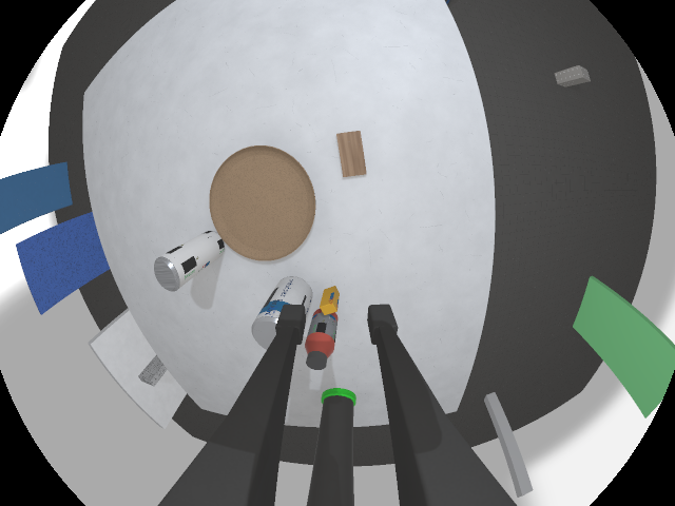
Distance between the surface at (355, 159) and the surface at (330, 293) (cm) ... 20.8
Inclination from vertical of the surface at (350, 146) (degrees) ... 90
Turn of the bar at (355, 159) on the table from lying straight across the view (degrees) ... 81
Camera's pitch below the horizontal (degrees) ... 69
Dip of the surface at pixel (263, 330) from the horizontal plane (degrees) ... 0
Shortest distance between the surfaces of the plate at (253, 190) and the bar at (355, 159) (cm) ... 4.5
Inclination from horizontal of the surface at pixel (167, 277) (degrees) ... 0
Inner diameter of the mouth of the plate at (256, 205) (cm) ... 18.0
